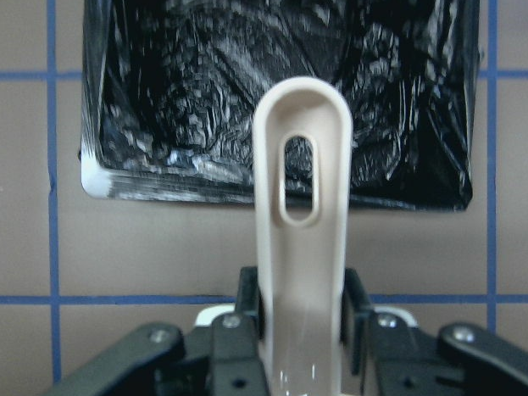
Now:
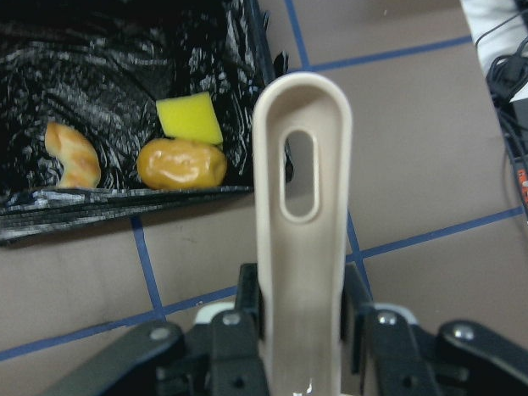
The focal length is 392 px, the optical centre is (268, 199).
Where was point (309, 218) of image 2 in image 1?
moved
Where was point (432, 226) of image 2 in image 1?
out of view
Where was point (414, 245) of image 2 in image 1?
out of view
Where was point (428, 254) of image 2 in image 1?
out of view
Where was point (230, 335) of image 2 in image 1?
on the gripper
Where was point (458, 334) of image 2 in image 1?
on the gripper
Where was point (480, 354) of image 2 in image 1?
on the gripper
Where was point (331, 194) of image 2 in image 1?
moved
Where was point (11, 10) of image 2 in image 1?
out of view
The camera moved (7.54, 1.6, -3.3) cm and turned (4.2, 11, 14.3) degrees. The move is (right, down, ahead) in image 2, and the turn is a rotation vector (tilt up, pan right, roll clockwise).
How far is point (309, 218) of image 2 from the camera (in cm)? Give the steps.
Same point in image 1: it moved, so can't triangulate
Estimated depth ≈ 14.7 cm
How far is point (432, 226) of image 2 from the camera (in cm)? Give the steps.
Same point in image 1: out of view, so can't triangulate
Estimated depth ≈ 48.5 cm
